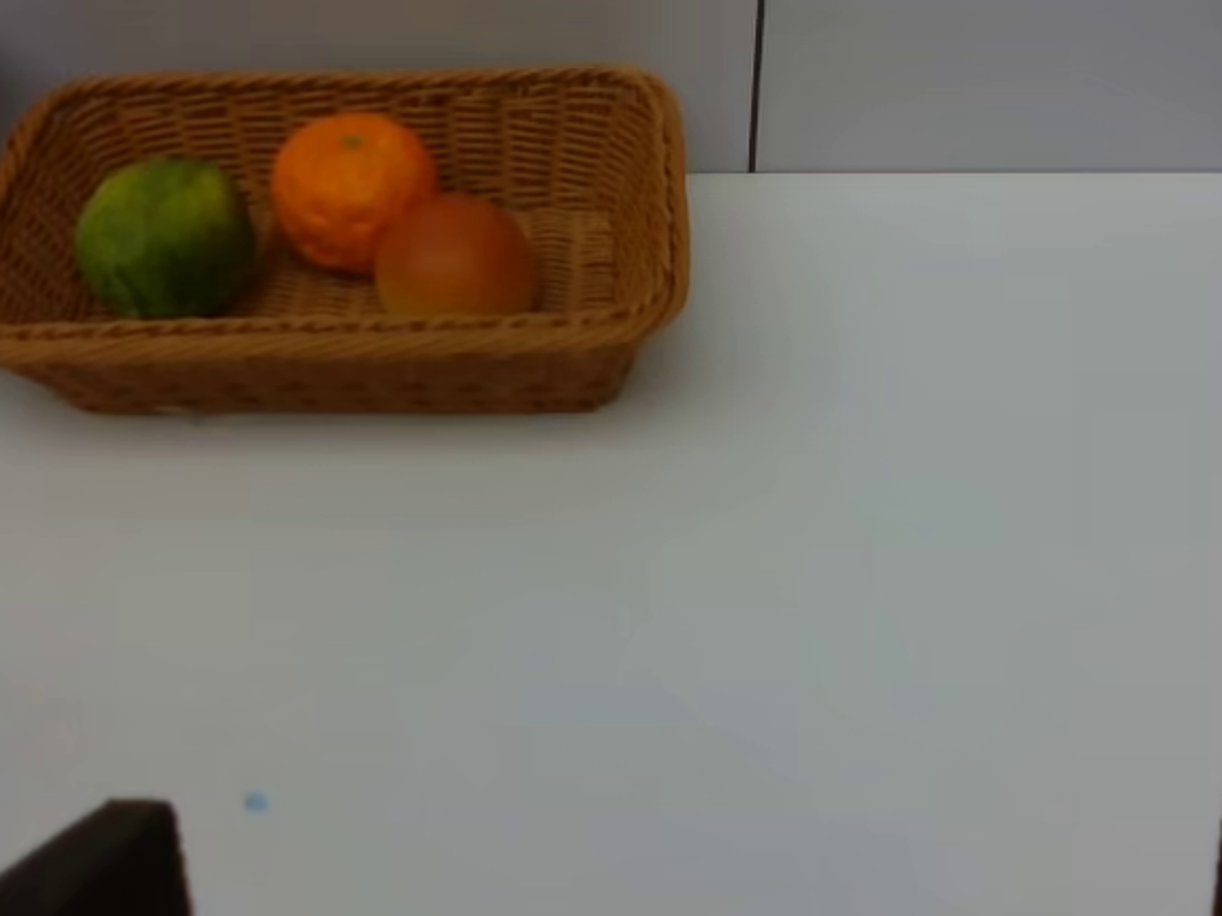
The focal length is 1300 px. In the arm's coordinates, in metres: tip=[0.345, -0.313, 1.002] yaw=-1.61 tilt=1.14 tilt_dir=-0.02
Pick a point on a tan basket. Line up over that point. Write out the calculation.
Tan basket: pixel (619, 322)
Where the gripper would land: below the image
Error right in the image ≈ -0.013 m
Error up in the image ≈ 0.318 m
Image right, in the arm's axes = (cos(yaw), sin(yaw)) = (cos(-1.61), sin(-1.61)) = (-0.039, -0.999)
Image up, in the arm's axes = (-sin(yaw), cos(yaw)) = (0.999, -0.039)
Move = error right × image right + error up × image up = -0.013 × (-0.039, -0.999) + 0.318 × (0.999, -0.039) = (0.318, 0.001) m
Target = tip + move = (0.345, -0.313) + (0.318, 0.001) = (0.663, -0.312) m
Length of the move = √(0.318² + 0.001²) = 0.318 m
Lined up before moving (within 0.02 m)? 0.318 ≥ 0.02, so no
